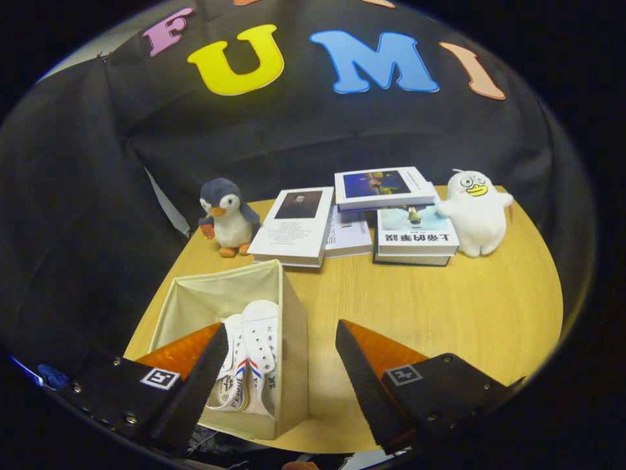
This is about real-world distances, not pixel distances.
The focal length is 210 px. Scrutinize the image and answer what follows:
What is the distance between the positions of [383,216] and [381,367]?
424mm

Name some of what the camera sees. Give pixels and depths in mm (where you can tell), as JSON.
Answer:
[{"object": "white duck plush", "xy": [474, 212]}, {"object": "penguin plush", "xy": [228, 215], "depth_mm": 501}, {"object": "wooden table", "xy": [445, 307], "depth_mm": 334}, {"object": "storage box", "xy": [293, 339]}]

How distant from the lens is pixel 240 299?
0.34 meters

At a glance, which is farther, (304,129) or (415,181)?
(304,129)

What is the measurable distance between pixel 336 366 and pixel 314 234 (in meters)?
0.31

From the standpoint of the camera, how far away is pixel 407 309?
0.36m

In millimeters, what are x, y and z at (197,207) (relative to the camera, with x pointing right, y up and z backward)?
(-588, 171, -979)

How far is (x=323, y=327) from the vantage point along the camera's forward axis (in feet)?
1.20

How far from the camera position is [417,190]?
475 mm

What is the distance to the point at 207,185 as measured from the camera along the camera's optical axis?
0.47m

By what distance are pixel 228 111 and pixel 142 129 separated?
1.521ft

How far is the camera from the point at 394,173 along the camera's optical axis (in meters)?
0.56

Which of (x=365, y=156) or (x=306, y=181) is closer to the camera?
(x=365, y=156)

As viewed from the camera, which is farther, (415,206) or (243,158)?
(243,158)

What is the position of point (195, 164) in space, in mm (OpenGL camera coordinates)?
(-496, 364, -787)

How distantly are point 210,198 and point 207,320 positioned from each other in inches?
12.39

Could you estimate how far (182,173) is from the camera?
82.4cm

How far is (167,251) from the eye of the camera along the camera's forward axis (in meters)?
0.93
